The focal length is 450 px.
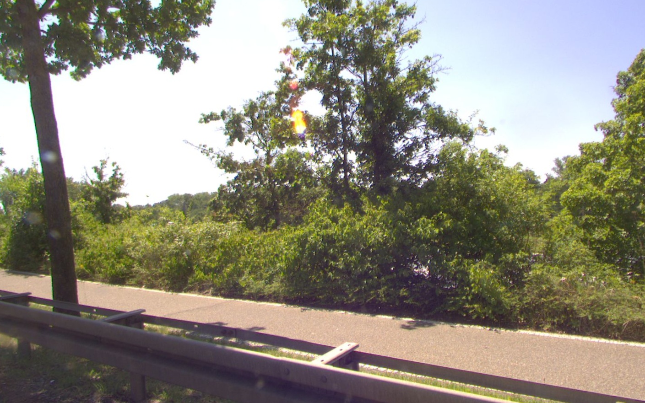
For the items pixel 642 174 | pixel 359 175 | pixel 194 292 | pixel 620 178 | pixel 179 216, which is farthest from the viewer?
pixel 179 216

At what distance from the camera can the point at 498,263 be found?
6.26 meters

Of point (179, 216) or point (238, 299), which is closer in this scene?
point (238, 299)

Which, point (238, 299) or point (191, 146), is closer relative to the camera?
point (238, 299)

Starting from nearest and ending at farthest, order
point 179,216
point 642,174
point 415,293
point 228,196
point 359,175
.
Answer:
point 415,293, point 642,174, point 359,175, point 179,216, point 228,196

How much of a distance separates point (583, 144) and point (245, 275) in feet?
22.3

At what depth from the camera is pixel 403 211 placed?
7.04m

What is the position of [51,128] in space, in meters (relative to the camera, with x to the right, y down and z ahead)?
(-3.24, -0.83, 5.44)

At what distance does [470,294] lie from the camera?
562 centimetres

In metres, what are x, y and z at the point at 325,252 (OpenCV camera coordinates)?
(0.05, 0.78, 7.11)

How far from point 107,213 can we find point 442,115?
1679 centimetres

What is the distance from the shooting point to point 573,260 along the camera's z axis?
5572 mm

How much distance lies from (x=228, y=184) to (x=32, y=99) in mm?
10633

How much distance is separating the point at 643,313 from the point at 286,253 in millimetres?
5414

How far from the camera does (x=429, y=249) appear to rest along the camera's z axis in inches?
242

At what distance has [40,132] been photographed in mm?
5395

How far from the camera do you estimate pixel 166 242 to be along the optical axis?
9625mm

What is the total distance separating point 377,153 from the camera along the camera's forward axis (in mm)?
9261

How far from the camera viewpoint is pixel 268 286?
24.7ft

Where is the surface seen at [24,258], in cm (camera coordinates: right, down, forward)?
(-881, 161, 1332)

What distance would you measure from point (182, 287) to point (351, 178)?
4199 millimetres

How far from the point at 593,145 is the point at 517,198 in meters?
2.66

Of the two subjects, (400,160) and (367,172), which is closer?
(400,160)
